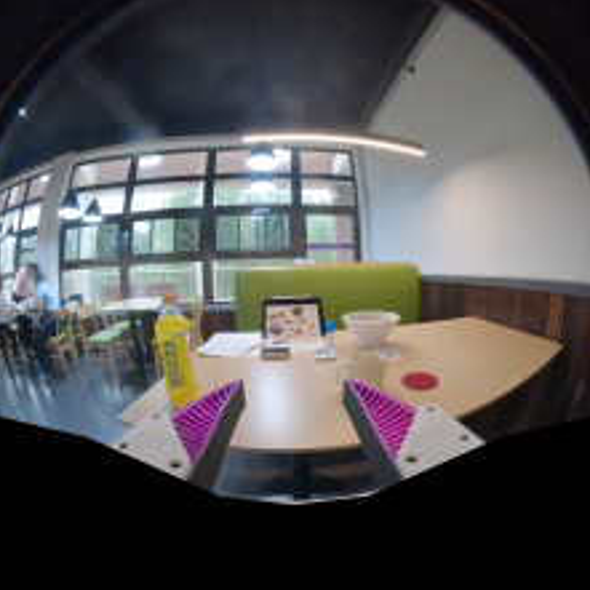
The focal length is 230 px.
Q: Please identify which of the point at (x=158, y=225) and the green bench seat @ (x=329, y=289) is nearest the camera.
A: The green bench seat @ (x=329, y=289) sits closer.
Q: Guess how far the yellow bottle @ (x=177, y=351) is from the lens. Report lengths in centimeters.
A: Somewhere near 39 centimeters.
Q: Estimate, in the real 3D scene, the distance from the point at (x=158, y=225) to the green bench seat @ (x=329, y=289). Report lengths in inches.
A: Just about 113 inches.
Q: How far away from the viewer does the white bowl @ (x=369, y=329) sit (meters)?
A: Its depth is about 0.71 meters.
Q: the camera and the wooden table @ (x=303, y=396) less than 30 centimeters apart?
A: No
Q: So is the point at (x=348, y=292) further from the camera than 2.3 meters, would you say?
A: No
